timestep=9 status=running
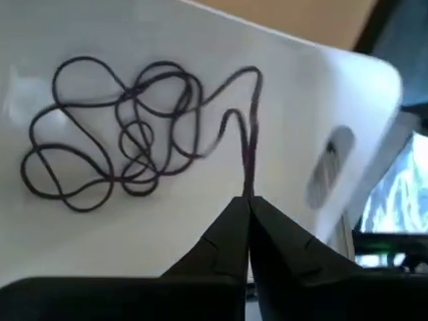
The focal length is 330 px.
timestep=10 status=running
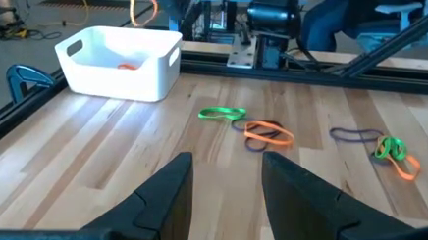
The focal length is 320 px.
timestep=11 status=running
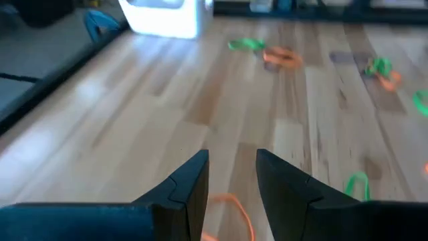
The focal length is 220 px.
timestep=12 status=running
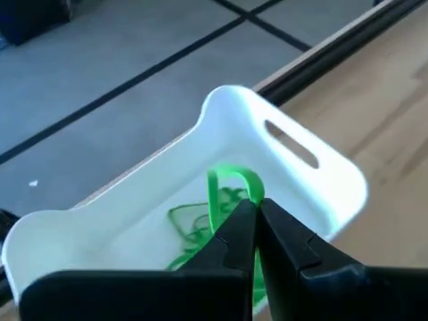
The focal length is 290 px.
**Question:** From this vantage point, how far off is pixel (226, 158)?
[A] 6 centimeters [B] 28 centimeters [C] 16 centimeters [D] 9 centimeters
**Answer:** [B]

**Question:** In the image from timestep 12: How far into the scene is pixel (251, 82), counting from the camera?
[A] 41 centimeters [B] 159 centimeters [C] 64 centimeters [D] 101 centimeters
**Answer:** [B]

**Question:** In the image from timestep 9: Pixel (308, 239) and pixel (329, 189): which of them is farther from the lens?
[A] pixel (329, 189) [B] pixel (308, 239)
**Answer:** [A]

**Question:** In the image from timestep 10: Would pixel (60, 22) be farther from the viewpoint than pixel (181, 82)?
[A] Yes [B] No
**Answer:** [A]

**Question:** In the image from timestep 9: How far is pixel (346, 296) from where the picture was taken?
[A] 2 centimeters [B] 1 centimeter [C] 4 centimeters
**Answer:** [C]

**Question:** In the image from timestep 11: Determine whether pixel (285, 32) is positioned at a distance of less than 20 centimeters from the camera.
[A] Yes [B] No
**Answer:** [B]

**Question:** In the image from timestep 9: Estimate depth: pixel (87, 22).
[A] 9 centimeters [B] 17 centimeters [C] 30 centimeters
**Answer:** [B]

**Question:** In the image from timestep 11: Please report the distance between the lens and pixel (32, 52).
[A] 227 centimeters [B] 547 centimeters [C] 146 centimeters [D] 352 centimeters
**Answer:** [A]

